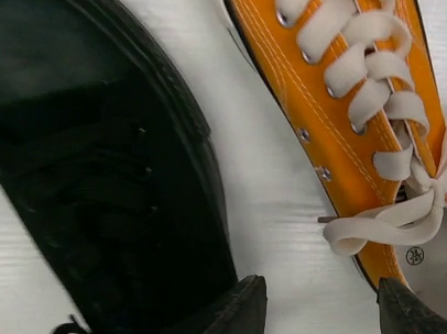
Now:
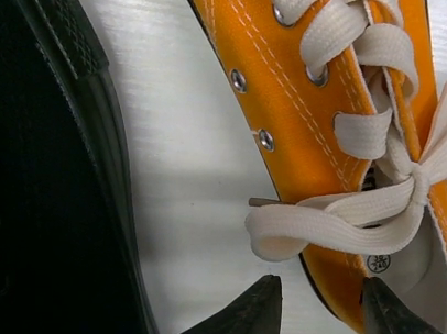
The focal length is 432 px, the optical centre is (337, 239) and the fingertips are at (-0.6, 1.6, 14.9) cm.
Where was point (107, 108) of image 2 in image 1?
[213, 161]
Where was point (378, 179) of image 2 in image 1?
[408, 192]
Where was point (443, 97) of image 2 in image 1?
out of view
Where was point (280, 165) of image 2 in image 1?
[336, 190]
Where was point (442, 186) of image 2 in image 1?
out of view
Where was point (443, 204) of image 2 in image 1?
out of view
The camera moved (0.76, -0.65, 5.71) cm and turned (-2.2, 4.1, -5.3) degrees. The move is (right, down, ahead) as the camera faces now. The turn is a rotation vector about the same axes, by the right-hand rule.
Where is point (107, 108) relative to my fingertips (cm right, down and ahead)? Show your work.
Match in image 1: (213, 161)
Lens distortion: small
With the camera's turn undone = (213, 161) rotated by (2.2, -4.1, 5.3) degrees = (186, 129)
Disparity in x = 186 − 107 = 79 px
Pixels from centre = 186 − 337 = -151 px
Depth = (focal length × move right − pixels from centre × move ahead) ÷ disparity = (432 × 0.76 − (-151) × 5.71) ÷ 79 = (328.32 − (-862.21)) ÷ 79 = 1190.53 ÷ 79 = 15.1 cm
Right of the camera ≈ -8.2 cm
Down from the camera ≈ -4.6 cm
Offset = (right, down, depth) − fingertips = (-8.2, -4.6, 15.1) − (-0.6, 1.6, 14.9) = (-7.6, -6.2, 0.2) cm
Is that point where the fingertips would close? no
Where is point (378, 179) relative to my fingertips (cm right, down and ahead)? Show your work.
Match in image 1: (408, 192)
Lens distortion: small
With the camera's turn undone = (408, 192) rotated by (2.2, -4.1, 5.3) degrees = (382, 181)
Disparity in x = 382 − 378 = 4 px, too small to triangulate
Depth by eye ≈ 13.1 cm
Right of the camera = (x − centre x) × depth ÷ focal length = (378 − 337) × 13.1 ÷ 432 = 1.2 cm
Down from the camera = (y − centre y) × depth ÷ focal length = (179 − 239) × 13.1 ÷ 432 = -1.8 cm
Offset = (right, down, depth) − fingertips = (1.2, -1.8, 13.1) − (-0.6, 1.6, 14.9) = (1.8, -3.4, -1.8) cm
Is that point where the fingertips would close? no
